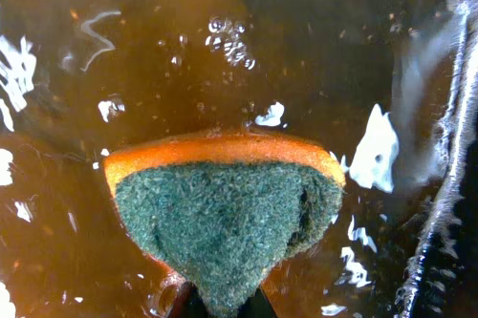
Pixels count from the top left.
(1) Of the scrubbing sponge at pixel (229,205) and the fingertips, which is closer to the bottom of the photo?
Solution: The fingertips
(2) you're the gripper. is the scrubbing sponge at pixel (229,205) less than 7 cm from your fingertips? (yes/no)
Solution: Yes
